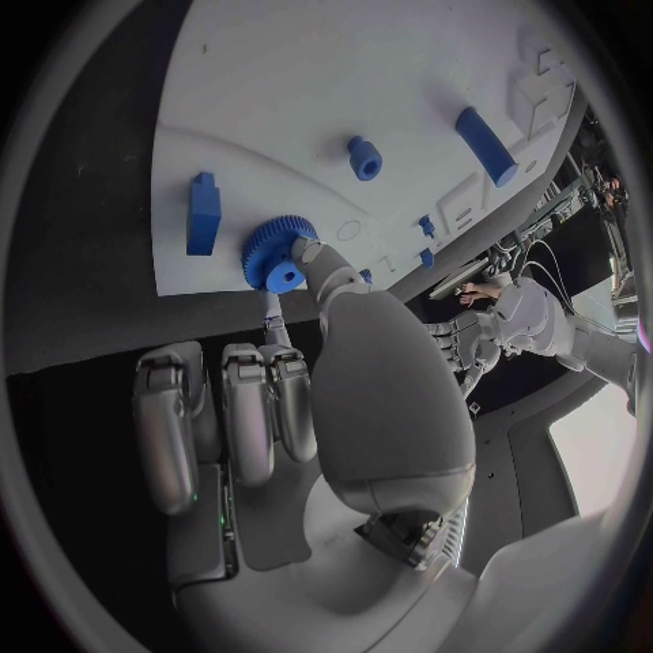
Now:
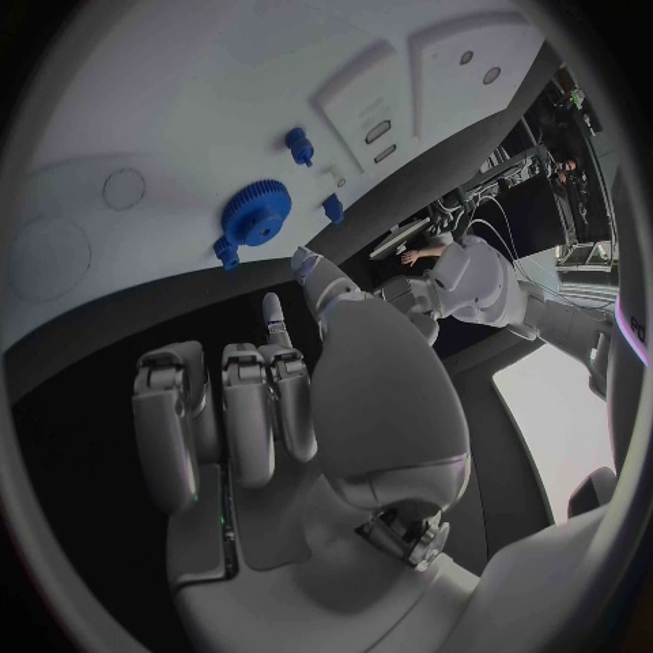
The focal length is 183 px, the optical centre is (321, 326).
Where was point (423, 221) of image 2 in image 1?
[482, 261]
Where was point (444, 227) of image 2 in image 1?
[502, 267]
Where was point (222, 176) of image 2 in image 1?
[386, 236]
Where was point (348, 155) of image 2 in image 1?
[443, 226]
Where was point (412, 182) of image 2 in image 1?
[477, 234]
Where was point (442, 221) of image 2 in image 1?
[500, 260]
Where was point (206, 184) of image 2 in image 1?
[377, 239]
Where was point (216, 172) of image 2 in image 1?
[385, 233]
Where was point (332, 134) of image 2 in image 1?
[439, 216]
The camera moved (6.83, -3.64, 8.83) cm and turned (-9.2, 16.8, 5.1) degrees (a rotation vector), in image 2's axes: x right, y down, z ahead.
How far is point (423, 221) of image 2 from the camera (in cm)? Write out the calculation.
Same point in image 1: (482, 261)
Lens distortion: too large to triangulate
Depth ≈ 134.5 cm
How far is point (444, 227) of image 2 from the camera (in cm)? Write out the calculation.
Same point in image 1: (502, 267)
Lens distortion: too large to triangulate
Depth ≈ 107.1 cm
